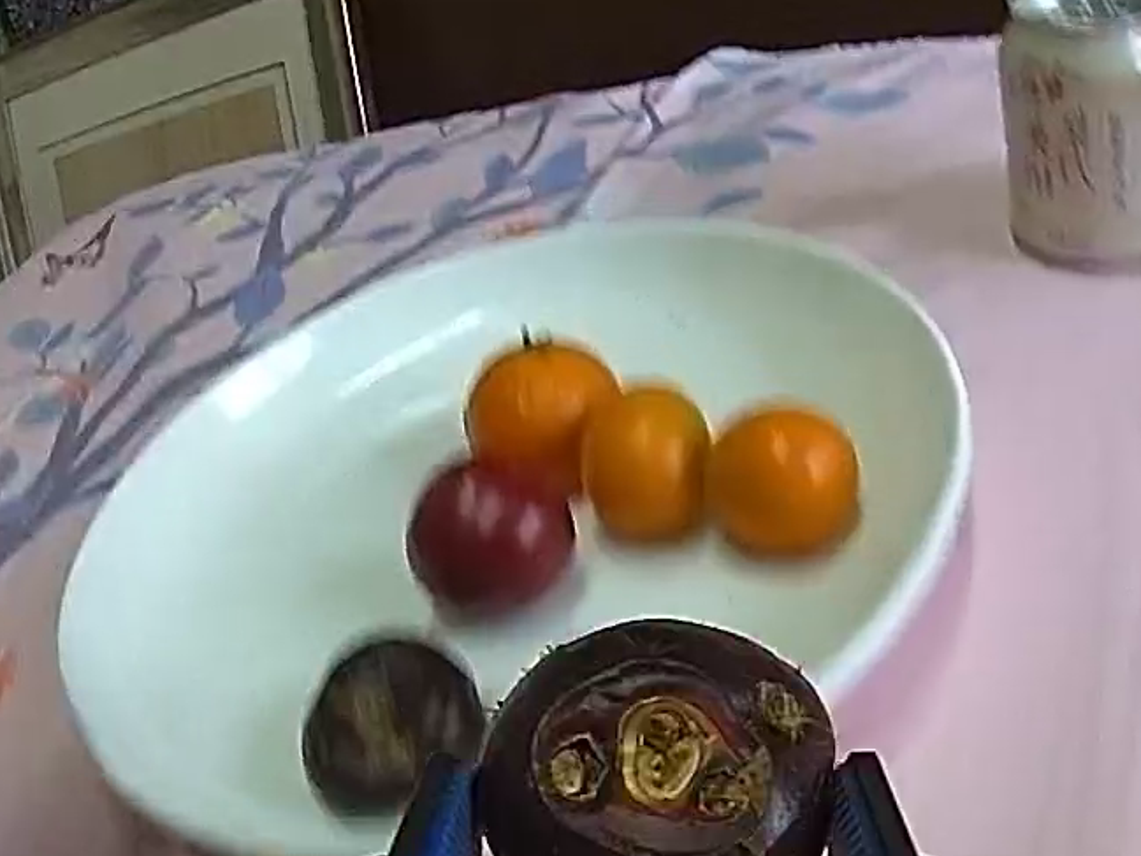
**Question:** Ignore everything else; how wide is the orange fruit at column 783, row 464?
(A) 3.1 in
(B) 1.4 in
**Answer:** B

**Question:** From where the camera stands, is the plate or the orange fruit at column 783, row 464 closer?
(A) the plate
(B) the orange fruit
**Answer:** B

